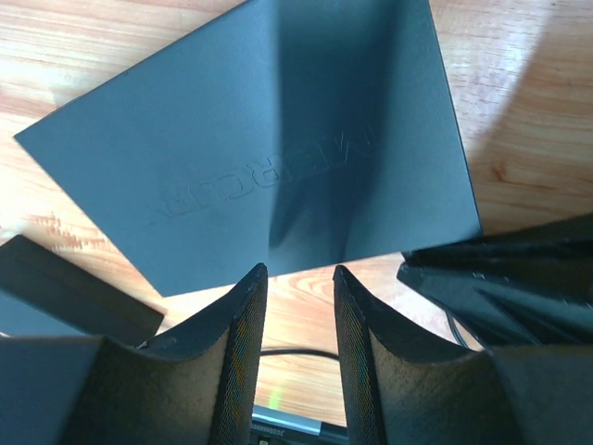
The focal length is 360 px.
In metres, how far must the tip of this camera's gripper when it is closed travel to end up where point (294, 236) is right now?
0.017

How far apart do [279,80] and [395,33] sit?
3.5 cm

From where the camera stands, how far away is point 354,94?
106 millimetres

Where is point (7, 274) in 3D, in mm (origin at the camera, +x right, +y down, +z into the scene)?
(-169, 29, 205)

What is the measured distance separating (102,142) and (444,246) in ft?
0.454

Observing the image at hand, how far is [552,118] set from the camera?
0.122 m

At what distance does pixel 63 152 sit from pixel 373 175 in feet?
0.396

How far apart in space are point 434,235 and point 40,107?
0.585 feet

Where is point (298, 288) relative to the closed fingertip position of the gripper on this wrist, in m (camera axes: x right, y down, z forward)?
(-0.001, 0.015, 0.055)

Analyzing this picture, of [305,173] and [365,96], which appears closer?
[365,96]

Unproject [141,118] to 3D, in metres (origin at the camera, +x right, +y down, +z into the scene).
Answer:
(-0.056, -0.037, 0.125)

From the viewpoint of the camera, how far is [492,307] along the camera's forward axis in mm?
130

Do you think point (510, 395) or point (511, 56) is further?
point (511, 56)

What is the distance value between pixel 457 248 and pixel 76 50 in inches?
6.66

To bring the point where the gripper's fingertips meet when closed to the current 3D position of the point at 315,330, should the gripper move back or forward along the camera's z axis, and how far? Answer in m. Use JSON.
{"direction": "forward", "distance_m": 0.077}

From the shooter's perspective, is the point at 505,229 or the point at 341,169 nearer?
the point at 341,169

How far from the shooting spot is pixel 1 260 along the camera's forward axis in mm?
207

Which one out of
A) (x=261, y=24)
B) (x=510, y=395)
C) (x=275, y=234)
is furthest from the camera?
(x=275, y=234)

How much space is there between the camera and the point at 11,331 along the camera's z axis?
0.739 ft

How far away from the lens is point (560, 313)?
0.109 meters

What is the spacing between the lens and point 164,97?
0.118 metres

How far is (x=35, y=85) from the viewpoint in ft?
0.507

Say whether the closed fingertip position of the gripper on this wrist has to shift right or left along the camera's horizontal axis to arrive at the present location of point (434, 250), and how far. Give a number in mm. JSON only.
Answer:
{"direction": "right", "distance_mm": 55}

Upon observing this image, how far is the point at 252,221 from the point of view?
0.144 m

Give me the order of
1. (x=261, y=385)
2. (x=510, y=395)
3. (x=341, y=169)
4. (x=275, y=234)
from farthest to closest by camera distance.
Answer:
(x=261, y=385) → (x=275, y=234) → (x=341, y=169) → (x=510, y=395)

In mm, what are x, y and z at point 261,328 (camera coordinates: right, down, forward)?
(-14, 36, 127)
